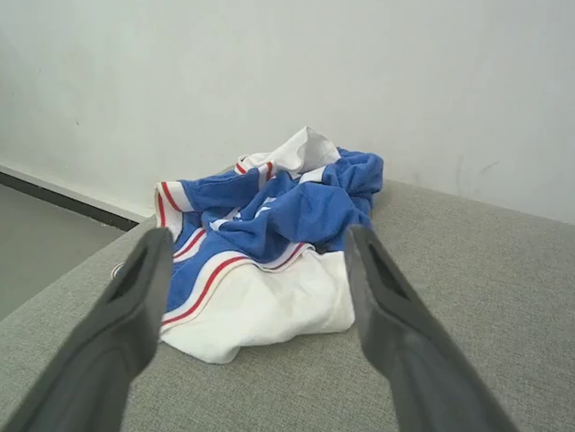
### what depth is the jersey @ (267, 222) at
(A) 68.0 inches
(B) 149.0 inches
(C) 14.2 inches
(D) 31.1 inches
C

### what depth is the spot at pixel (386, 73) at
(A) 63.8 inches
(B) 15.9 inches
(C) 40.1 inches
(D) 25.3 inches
D

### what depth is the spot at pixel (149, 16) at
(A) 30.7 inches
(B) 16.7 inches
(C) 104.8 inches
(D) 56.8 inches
A

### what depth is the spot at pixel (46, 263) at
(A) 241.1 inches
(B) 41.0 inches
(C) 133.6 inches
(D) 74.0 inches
B

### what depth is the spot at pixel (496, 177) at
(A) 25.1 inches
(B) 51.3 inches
A

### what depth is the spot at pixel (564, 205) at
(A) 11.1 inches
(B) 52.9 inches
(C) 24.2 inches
C

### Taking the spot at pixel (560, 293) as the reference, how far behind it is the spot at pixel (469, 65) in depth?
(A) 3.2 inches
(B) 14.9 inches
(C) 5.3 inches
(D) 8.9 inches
D

